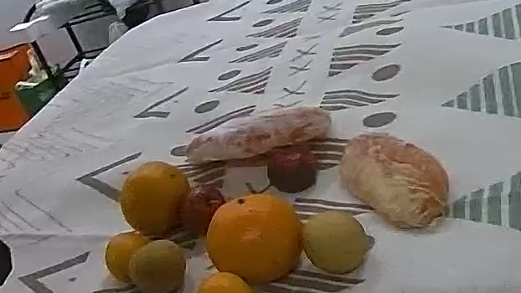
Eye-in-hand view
**Question:** Which border of the frame, right or left, lies nearest the bread roll at pixel x=396, y=178?
**Answer:** Right.

**Question:** Is the pixel column number of the bread roll at pixel x=396, y=178 higher than that of the image's centre column?
**Answer:** Yes.

